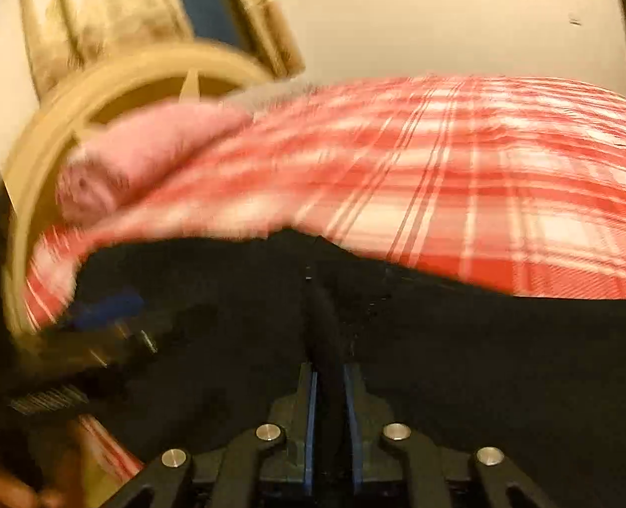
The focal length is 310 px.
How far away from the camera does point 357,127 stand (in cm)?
55.8

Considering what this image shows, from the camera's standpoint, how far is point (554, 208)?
212 millimetres

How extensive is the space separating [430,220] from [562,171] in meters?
0.19

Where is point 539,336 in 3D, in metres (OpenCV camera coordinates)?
(0.106, 0.035, 0.112)

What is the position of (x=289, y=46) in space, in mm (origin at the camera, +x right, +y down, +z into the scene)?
(-158, -1324, 1614)

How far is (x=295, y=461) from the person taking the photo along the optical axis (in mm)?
59

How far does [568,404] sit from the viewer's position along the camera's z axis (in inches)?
3.30

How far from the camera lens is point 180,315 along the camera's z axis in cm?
11.1

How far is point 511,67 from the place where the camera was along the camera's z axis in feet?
4.61

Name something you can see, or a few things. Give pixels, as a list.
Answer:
- pants (322, 318)

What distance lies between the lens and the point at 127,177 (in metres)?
0.58

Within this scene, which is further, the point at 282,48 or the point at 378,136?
the point at 282,48

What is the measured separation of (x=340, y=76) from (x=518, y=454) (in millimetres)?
2078

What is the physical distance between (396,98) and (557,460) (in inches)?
33.07

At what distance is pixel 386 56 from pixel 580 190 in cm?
183.0

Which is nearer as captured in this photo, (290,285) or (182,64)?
(290,285)

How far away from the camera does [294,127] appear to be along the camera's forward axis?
0.70 meters

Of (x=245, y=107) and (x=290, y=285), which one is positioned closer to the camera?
(x=290, y=285)
